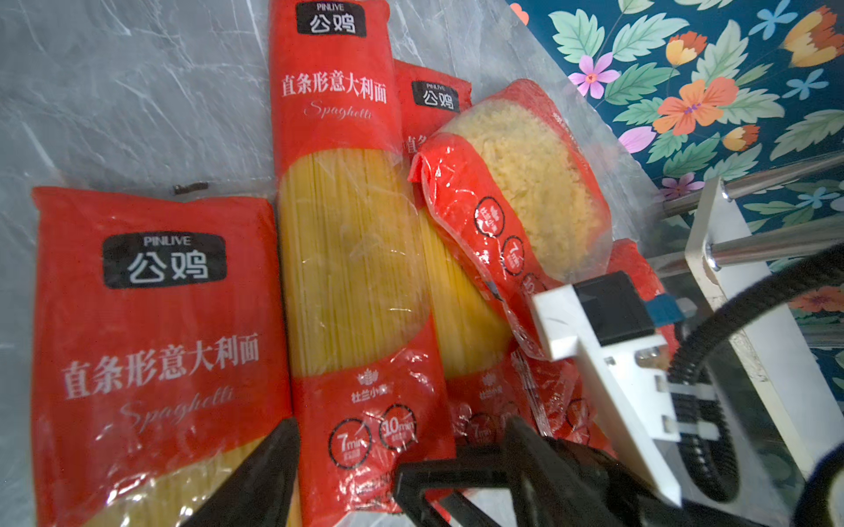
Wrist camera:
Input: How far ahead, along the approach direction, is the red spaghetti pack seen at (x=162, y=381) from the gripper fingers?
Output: ~21 mm.
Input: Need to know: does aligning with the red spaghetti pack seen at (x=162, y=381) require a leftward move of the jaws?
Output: Yes.
